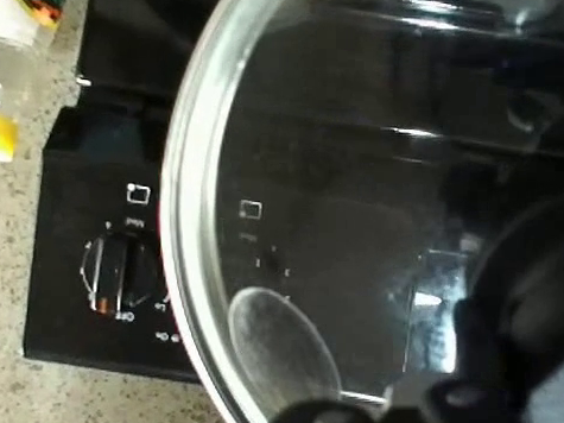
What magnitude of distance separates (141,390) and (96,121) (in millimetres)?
222

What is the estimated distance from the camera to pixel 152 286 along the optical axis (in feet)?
2.017

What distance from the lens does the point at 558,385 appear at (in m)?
0.139

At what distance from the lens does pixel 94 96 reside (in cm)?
66.7

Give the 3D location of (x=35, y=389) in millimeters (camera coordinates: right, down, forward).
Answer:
(-195, 145, 747)

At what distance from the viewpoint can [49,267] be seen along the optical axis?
0.630 meters

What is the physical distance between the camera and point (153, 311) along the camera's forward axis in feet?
2.023

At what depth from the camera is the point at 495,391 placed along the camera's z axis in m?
0.123

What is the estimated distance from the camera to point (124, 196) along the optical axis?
624 mm

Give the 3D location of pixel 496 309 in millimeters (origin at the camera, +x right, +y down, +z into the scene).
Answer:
(38, 17, 151)

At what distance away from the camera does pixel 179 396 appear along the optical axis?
72.7 cm

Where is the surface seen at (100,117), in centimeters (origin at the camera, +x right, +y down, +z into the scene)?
(-12.4, -6.5, 65.6)

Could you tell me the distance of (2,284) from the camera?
2.531 feet

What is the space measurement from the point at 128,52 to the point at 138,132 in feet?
0.199

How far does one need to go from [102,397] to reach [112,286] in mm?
158
